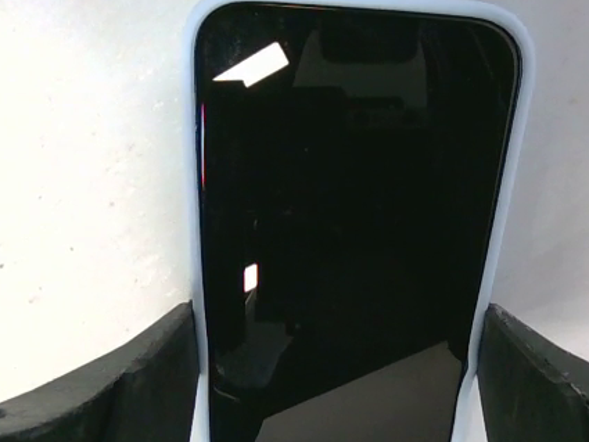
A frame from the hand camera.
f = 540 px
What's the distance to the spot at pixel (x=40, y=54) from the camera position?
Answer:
About 13.3 cm
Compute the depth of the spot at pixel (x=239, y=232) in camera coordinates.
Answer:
About 13.5 cm
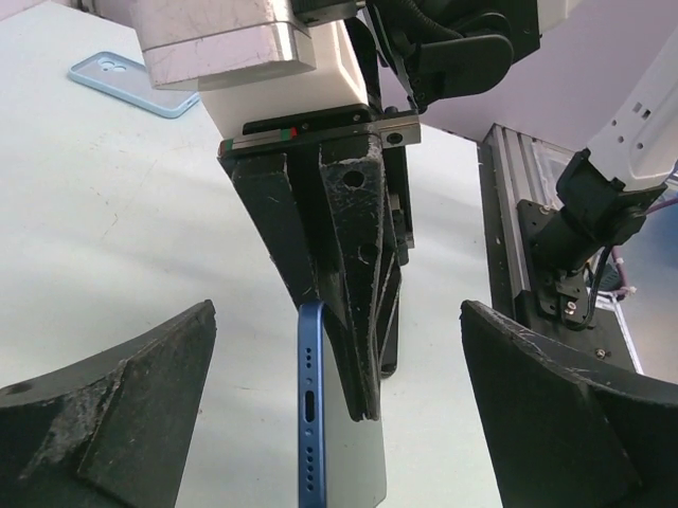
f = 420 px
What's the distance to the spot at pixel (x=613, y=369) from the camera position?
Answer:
About 8.5 cm
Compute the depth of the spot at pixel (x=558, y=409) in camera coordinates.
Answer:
About 8.2 cm
